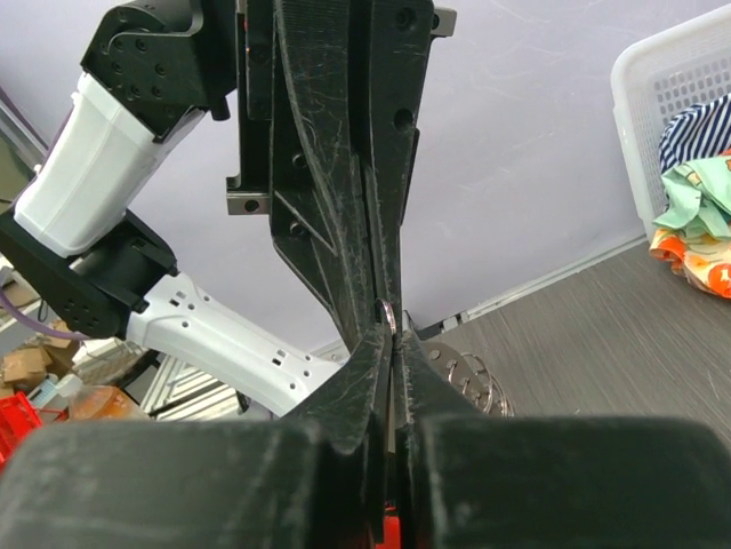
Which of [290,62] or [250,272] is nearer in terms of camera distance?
[290,62]

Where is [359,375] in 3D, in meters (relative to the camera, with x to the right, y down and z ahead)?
(-0.001, 0.022, 0.105)

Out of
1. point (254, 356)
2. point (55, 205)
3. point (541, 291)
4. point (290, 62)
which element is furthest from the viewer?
point (541, 291)

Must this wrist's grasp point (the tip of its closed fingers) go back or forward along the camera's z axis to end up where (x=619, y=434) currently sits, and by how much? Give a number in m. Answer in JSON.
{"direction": "back", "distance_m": 0.116}

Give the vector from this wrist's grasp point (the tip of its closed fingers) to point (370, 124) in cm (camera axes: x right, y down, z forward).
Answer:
(-0.6, -7.0, 1.8)

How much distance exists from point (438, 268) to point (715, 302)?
1.220 ft

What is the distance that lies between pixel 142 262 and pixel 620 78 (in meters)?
0.55

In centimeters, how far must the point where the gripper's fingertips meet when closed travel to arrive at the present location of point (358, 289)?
2.0

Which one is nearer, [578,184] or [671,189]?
[671,189]

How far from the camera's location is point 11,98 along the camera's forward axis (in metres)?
0.65

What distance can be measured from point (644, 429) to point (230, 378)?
1.483ft

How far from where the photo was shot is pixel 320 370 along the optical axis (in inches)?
18.82

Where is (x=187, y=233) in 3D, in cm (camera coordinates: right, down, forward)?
(-25.3, -5.8, 73.0)

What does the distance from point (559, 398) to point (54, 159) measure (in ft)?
1.66

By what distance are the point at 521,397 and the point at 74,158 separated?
0.48 meters

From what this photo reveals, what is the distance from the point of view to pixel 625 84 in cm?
56.1

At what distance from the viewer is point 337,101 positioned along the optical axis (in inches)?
6.37

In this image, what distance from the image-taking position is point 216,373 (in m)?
0.45

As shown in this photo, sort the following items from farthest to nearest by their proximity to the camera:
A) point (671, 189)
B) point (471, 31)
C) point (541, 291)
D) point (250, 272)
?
point (250, 272) → point (541, 291) → point (471, 31) → point (671, 189)

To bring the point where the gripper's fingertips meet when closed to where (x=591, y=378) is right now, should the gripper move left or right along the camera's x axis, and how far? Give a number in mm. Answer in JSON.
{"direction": "right", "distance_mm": 239}

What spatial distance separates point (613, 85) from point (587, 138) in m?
0.10

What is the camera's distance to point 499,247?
2.448ft

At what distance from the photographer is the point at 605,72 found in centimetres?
62.0

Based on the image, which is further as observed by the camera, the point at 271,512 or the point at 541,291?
the point at 541,291

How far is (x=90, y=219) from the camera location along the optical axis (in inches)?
15.11

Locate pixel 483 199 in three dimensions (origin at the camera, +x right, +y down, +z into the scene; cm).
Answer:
(17.3, -10.8, 70.8)

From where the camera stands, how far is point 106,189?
362 millimetres
